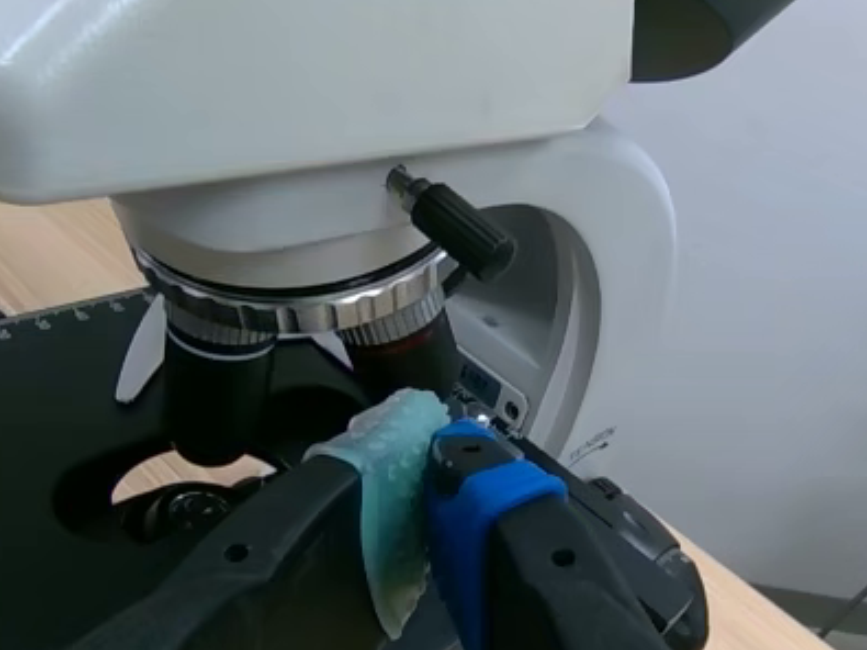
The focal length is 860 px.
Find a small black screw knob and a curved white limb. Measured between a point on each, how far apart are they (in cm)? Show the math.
Small black screw knob: pixel (448, 220), depth ≈ 13.6 cm
Curved white limb: pixel (628, 266), depth ≈ 22.3 cm
Difference in the image plane ≈ 4.2 cm
Depth difference = 22.3 − 13.6 = 8.7 cm
Straight-line distance = √(difference in the image plane² + depth difference²) = √(4.2² + 8.7²) = 9.7 cm
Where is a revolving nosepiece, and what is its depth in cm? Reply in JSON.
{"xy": [288, 293], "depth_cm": 15.7}
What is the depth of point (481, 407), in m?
0.257
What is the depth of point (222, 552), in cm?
9.0
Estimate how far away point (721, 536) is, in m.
1.465
